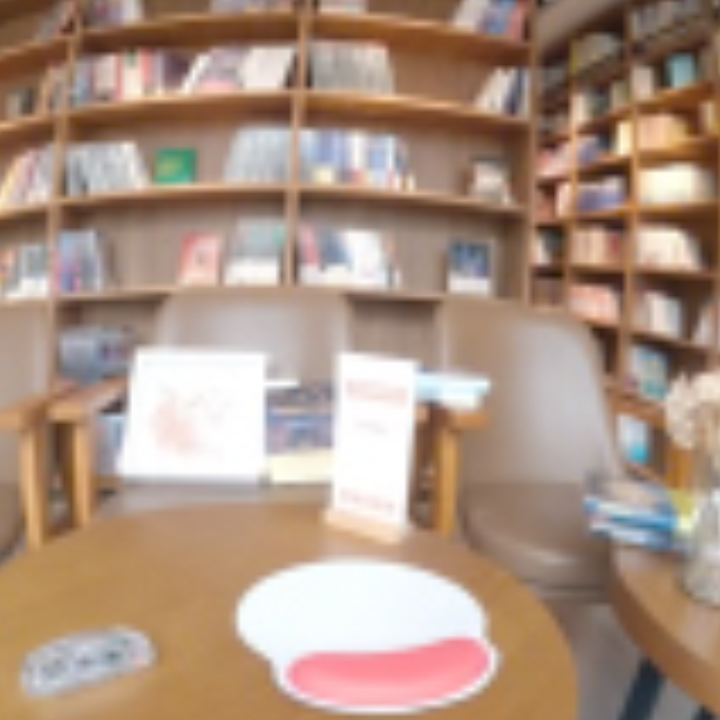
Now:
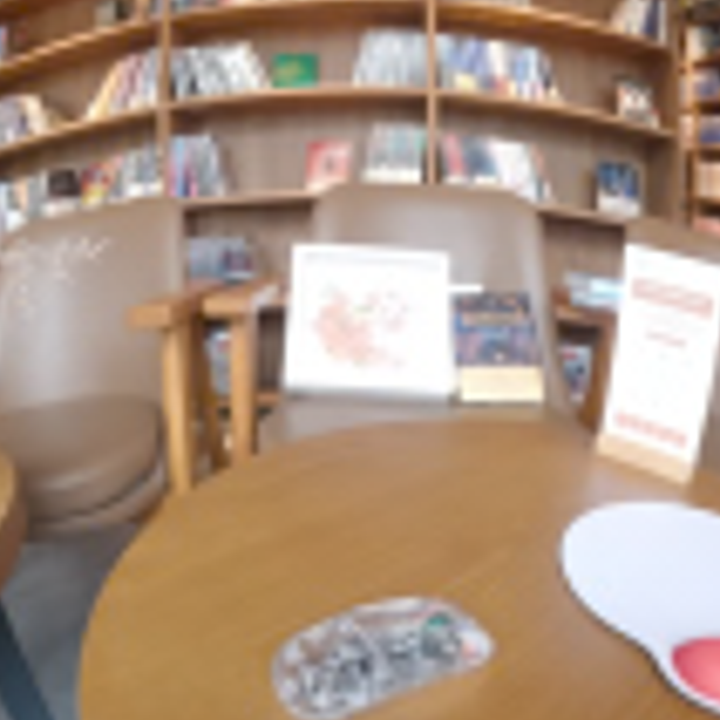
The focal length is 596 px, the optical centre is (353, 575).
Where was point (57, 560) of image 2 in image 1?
out of view
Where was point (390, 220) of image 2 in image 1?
[221, 323]
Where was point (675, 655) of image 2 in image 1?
[293, 664]
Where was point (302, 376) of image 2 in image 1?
[137, 467]
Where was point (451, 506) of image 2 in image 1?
[180, 570]
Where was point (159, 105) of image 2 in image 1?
[51, 201]
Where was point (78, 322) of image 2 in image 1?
out of view
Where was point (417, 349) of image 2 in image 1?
[234, 440]
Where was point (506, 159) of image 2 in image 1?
[357, 248]
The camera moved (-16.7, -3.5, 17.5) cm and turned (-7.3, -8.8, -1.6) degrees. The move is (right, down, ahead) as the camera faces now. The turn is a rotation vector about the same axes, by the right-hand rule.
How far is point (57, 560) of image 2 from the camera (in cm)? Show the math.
Same point in image 1: out of view, so can't triangulate
Depth ≈ 140.1 cm
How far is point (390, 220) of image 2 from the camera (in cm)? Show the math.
Same point in image 1: (221, 323)
Lens distortion: too large to triangulate
Depth ≈ 101.5 cm
